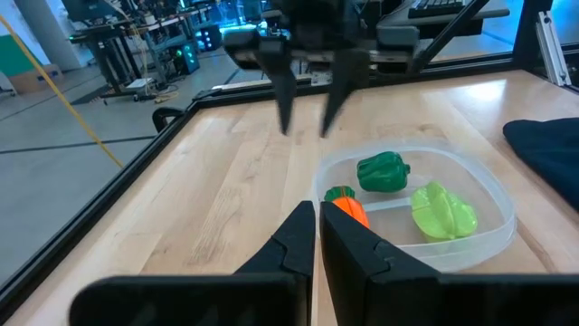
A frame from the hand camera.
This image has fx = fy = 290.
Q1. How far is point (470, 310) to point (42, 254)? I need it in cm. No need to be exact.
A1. Looks like 45 cm.

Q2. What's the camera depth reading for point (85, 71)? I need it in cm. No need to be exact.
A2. The camera is 447 cm from point (85, 71).

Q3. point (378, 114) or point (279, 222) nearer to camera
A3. Point (279, 222), by the look of it.

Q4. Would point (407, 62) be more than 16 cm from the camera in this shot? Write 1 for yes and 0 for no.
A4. 1

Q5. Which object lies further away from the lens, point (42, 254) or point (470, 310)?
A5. That would be point (42, 254).

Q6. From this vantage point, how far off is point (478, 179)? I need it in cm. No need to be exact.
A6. The camera is 34 cm from point (478, 179).

